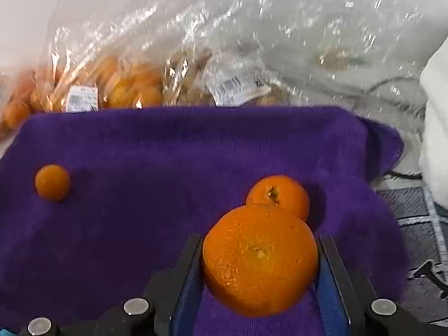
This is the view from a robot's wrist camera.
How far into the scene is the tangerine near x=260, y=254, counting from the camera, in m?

approximately 0.10 m

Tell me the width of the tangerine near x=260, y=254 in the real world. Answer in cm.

approximately 4 cm

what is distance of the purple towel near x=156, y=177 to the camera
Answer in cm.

approximately 27 cm

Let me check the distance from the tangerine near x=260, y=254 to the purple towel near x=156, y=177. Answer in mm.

approximately 190 mm

